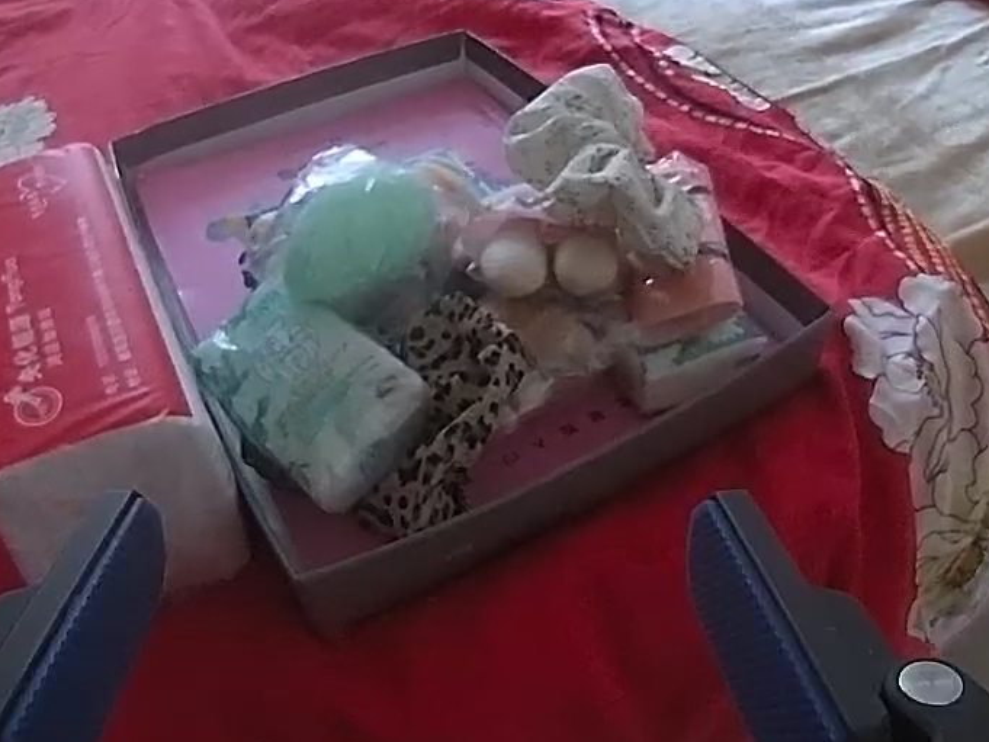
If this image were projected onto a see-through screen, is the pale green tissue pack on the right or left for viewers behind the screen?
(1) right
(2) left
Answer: 1
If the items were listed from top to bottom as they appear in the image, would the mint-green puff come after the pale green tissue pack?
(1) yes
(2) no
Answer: 2
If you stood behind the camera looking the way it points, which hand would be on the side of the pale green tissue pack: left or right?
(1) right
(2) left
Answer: 2
